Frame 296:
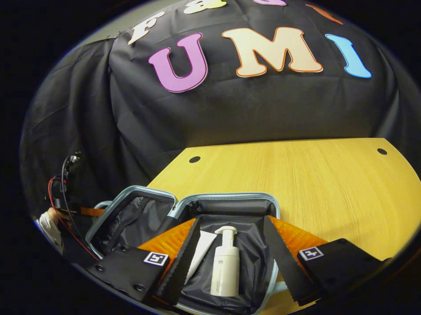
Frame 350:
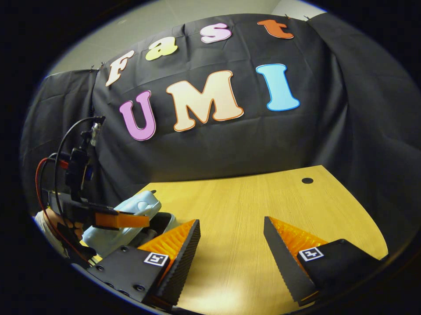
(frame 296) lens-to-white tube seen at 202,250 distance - 248 mm
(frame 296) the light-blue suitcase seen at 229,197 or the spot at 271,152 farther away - the spot at 271,152
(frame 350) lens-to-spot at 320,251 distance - 50 mm
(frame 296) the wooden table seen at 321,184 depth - 308 mm
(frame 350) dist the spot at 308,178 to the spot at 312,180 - 35 mm
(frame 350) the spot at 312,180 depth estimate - 553 mm
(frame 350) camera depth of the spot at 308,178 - 584 mm
